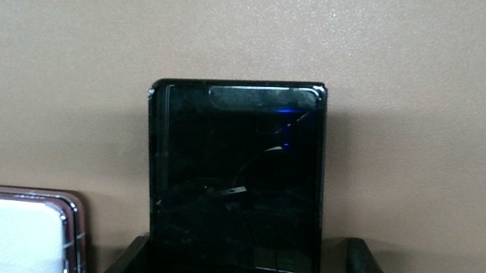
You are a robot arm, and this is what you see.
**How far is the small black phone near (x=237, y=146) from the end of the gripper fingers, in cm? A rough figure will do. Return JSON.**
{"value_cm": 7}

